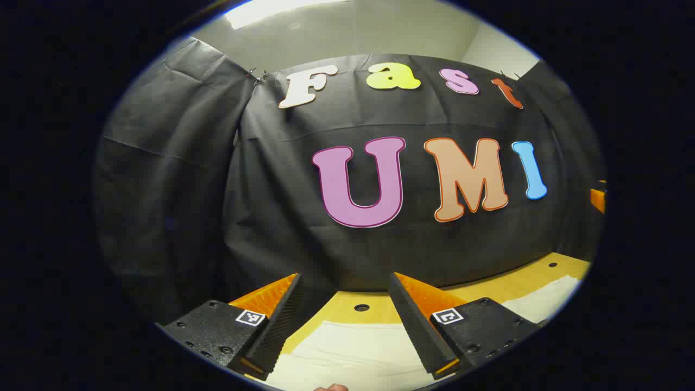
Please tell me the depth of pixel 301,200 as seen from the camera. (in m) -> 0.578 m.
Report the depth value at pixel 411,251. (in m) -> 0.512 m.
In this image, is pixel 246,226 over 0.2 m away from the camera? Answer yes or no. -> Yes.
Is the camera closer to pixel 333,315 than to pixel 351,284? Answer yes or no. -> Yes.
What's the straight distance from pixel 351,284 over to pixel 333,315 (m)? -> 0.164 m.
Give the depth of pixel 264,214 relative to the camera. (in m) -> 0.589 m.
